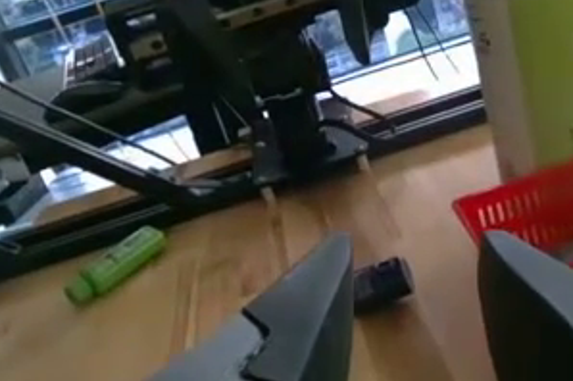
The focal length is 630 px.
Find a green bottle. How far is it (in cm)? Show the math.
Location: (143, 245)
Opposite edges: (72, 299), (161, 232)
Apparent size = sqrt((161 - 72)^2 + (299 - 232)^2) = 111 px
Physical size: about 9.9 cm
Distance from the camera = focal length * physical size / apparent size = 630 * 9.9 / 111 = 56.2 cm
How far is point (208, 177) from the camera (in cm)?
72.6
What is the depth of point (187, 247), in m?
0.612
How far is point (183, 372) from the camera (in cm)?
6.1
